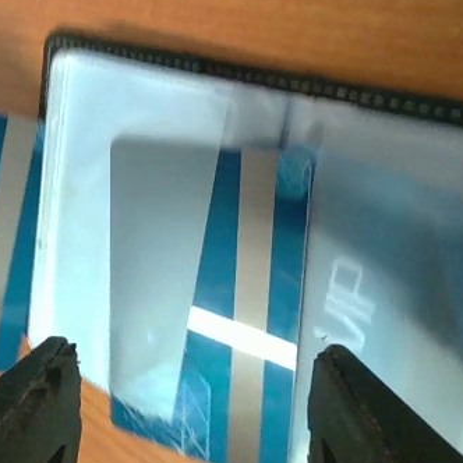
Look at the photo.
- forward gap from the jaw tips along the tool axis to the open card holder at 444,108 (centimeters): 4
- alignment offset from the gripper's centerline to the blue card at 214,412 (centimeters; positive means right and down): [+0, +5]
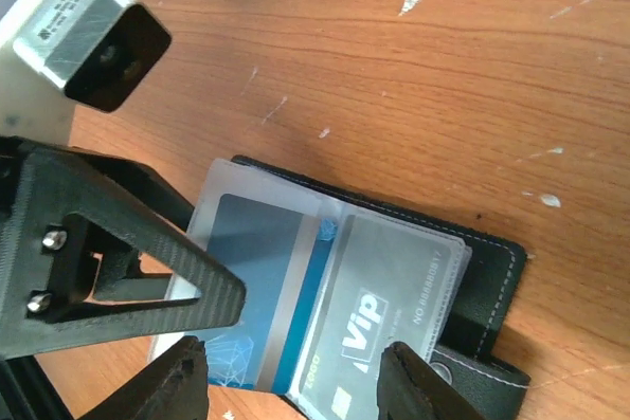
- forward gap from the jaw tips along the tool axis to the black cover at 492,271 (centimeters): 6
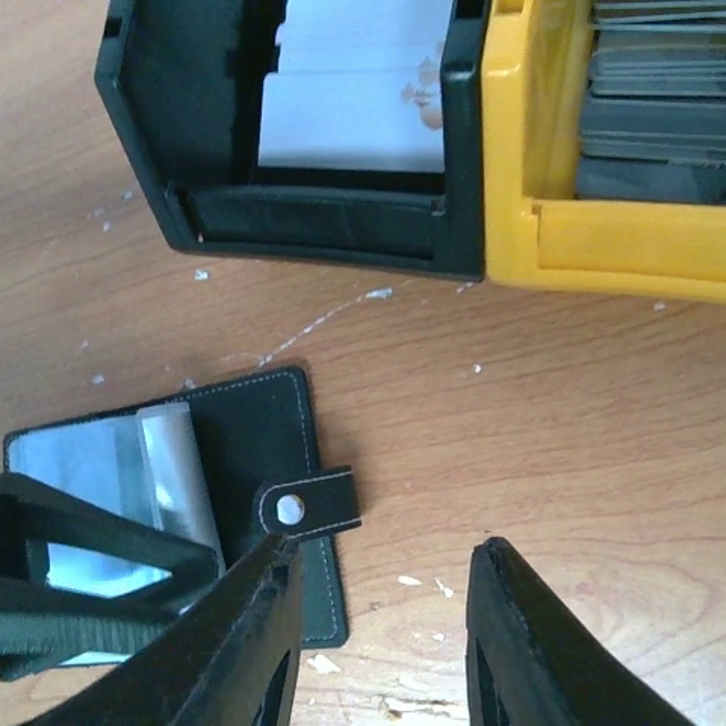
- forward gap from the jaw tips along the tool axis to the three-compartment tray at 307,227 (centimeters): 12
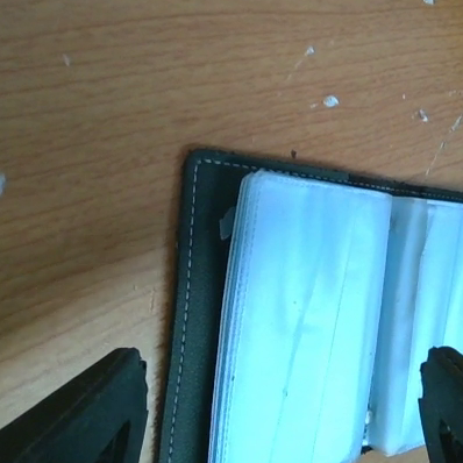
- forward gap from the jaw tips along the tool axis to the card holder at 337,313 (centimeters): 5
